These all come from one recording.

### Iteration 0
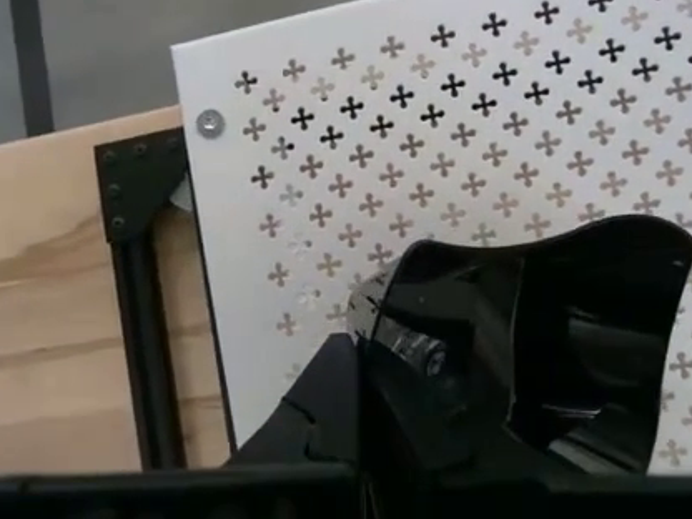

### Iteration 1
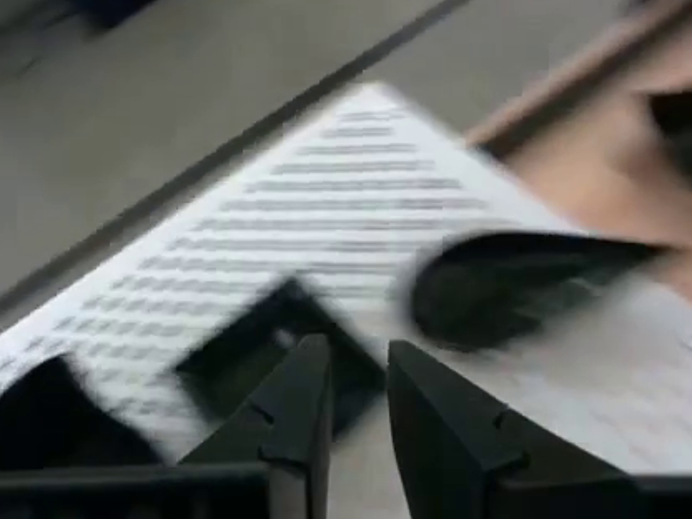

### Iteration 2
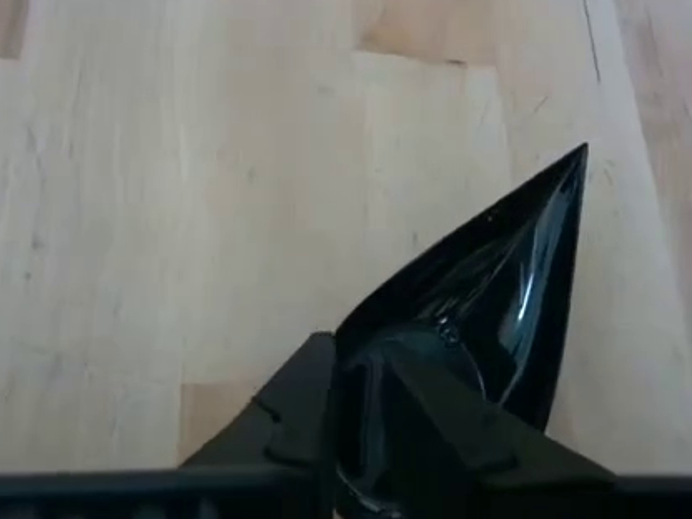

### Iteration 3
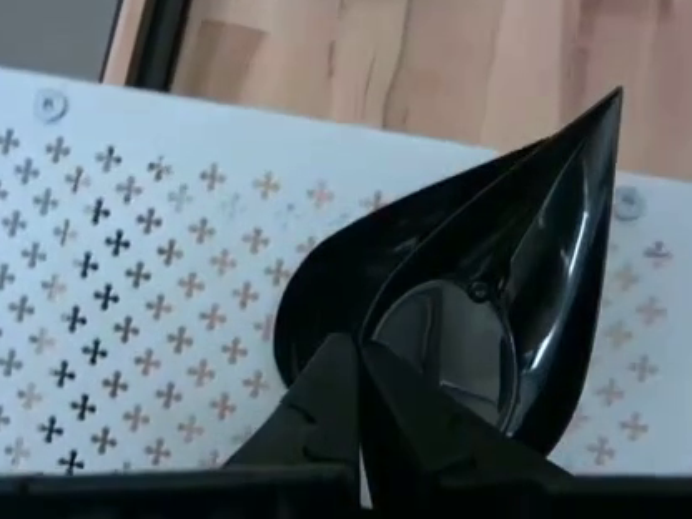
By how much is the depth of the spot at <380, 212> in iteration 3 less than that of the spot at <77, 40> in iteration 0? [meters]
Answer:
1.060 m
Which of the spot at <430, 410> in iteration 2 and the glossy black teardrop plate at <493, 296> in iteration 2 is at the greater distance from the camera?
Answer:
The glossy black teardrop plate at <493, 296> in iteration 2
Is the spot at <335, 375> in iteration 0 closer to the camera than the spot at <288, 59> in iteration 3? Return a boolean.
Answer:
True
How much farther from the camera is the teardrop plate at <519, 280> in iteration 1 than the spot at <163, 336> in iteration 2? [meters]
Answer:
0.077 m
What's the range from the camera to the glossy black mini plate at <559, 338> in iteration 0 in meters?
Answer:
About 0.125 m
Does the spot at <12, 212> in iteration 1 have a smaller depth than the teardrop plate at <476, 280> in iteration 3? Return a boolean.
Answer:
False
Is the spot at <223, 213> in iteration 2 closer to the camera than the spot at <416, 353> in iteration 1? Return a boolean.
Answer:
False
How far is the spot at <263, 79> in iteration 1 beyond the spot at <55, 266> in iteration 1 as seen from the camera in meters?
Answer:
About 0.315 m
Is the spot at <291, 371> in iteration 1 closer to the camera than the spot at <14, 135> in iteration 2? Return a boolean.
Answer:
True
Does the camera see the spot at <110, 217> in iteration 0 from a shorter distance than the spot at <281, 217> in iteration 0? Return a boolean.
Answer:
False
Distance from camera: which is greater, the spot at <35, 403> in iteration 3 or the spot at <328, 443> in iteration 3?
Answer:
The spot at <35, 403> in iteration 3
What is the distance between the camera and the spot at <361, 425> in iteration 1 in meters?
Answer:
About 0.194 m
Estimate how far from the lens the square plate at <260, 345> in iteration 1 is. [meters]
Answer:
About 0.201 m
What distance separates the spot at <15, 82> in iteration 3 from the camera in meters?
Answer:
About 0.157 m
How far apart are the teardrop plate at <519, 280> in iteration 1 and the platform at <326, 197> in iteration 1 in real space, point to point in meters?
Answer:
About 0.100 m
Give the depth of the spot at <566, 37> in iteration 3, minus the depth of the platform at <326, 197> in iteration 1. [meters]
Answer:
0.070 m
